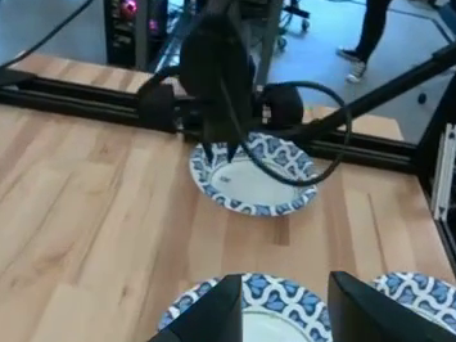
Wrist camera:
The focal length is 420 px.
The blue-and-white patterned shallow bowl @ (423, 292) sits 17.4 inches from the gripper's fingertips.
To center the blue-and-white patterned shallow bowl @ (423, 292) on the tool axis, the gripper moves 7.9 inches to the right and 7.7 inches down.
